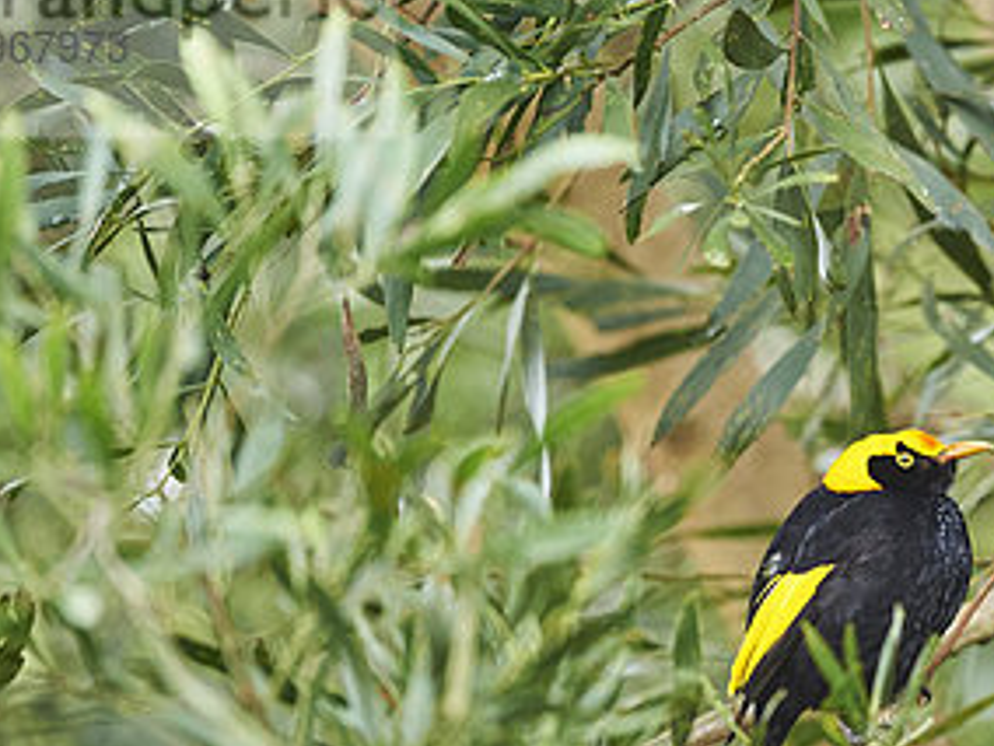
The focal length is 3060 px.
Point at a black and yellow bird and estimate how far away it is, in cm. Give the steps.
Location: (855, 576)
Opposite edges: (750, 719), (957, 443)
Size in the image = sqrt((957 - 750)^2 + (719 - 443)^2) = 345 px
Real size ≈ 11.5 cm
Distance from the camera = focal length * real size / size in the image = 3060 * 11.5 / 345 = 102.0 cm
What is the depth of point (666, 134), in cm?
84.6
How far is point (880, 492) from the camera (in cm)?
103.4
